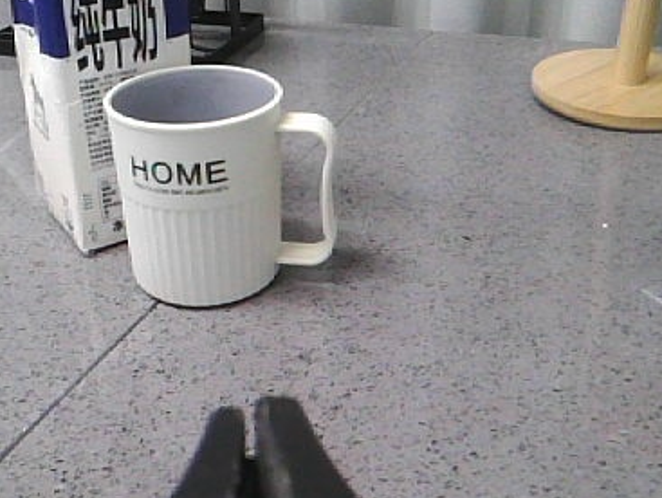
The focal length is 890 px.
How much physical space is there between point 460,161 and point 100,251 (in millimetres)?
233

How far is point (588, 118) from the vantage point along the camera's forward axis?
609 millimetres

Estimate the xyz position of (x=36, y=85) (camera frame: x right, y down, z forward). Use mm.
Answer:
(-150, -84, 441)

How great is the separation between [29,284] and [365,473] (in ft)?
0.69

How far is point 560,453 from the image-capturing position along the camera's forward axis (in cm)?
34.4

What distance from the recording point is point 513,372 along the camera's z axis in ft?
1.26

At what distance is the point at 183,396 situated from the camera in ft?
1.21

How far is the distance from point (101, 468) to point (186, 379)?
59 mm

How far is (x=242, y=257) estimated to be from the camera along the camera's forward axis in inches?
16.34

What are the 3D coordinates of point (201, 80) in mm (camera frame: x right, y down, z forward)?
(-65, -84, 438)

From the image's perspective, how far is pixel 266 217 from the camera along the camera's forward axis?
41.6 cm

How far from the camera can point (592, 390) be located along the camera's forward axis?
1.232ft

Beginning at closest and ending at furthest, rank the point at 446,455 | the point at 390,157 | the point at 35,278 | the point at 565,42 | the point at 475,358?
the point at 446,455 → the point at 475,358 → the point at 35,278 → the point at 390,157 → the point at 565,42

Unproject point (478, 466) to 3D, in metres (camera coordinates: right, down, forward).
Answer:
(0.054, 0.080, 0.338)

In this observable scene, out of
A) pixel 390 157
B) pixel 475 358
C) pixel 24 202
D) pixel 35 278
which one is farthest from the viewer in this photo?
pixel 390 157

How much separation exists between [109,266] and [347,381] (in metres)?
0.15

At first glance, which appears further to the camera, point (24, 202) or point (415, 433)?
point (24, 202)

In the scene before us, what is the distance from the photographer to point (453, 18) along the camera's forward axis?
2.690 feet

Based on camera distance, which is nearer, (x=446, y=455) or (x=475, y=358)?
(x=446, y=455)

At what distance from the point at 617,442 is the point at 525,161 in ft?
0.82

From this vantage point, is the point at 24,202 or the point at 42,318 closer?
the point at 42,318

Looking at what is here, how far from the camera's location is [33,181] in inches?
21.57

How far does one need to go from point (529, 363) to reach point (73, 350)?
20.0cm
